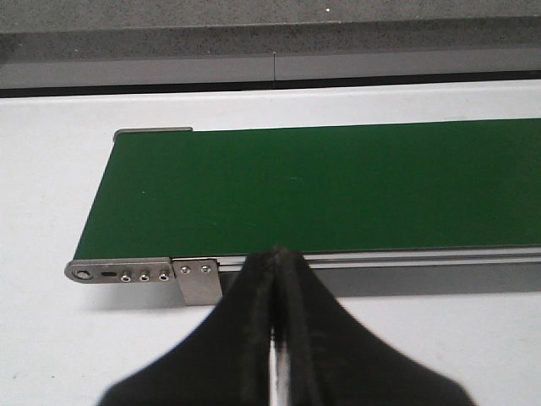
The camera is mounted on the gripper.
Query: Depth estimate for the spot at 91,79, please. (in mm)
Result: 568
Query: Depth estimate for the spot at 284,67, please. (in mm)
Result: 561
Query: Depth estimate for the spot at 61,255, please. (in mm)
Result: 401
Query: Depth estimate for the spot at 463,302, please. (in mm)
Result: 359
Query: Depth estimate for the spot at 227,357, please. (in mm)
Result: 68
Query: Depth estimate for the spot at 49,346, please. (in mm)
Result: 341
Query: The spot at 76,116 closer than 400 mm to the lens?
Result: No
